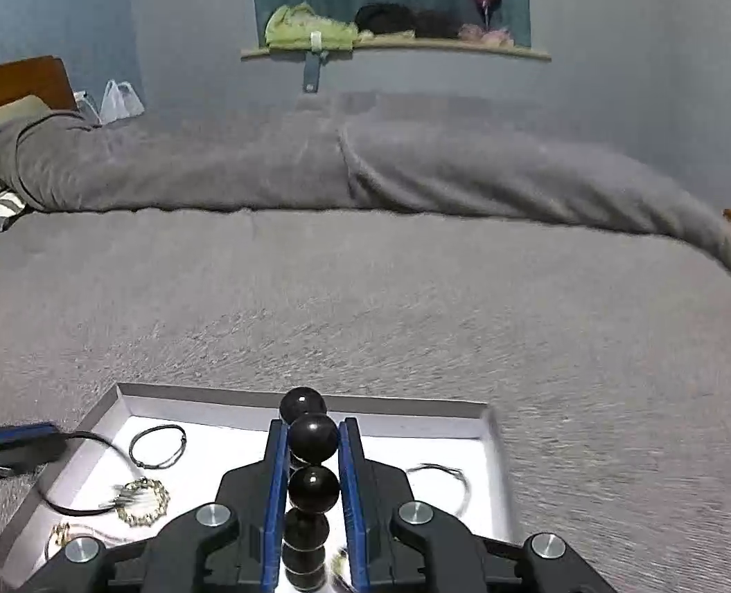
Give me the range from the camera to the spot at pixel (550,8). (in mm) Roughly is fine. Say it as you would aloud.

one thousand six hundred ninety-nine millimetres

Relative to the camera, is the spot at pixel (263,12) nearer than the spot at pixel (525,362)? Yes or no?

no

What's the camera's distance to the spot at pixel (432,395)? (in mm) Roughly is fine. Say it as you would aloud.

three hundred thirty-six millimetres

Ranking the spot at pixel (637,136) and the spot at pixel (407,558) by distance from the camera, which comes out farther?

the spot at pixel (637,136)

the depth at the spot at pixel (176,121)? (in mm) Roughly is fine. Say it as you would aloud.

one thousand one hundred thirty-six millimetres

